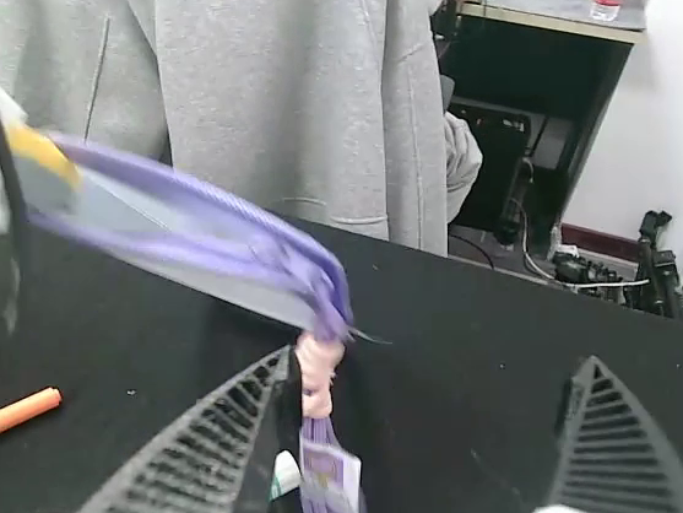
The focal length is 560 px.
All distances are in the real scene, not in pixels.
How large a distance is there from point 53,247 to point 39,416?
148 millimetres

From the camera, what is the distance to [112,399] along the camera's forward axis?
325 millimetres

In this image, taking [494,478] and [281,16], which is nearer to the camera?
[494,478]

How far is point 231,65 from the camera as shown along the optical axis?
0.61m

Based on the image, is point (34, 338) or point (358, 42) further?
point (358, 42)

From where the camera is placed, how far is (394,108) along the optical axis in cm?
65.9

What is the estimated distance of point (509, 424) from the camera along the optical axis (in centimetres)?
33.4

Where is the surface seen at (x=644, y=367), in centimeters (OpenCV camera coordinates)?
(20.5, 7.5, 37.6)

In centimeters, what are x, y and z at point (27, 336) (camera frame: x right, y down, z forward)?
(-19.7, 5.1, 35.3)

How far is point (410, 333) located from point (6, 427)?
0.25 metres

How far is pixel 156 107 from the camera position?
726 millimetres

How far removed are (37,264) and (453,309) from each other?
300 mm

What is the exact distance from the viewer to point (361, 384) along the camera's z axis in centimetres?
34.7

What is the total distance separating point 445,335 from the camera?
15.09 inches

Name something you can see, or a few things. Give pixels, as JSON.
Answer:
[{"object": "pink bead", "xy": [318, 374]}, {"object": "small purple tag", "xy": [330, 480]}]

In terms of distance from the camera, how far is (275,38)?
59.4cm

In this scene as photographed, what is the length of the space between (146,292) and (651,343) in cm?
35.7
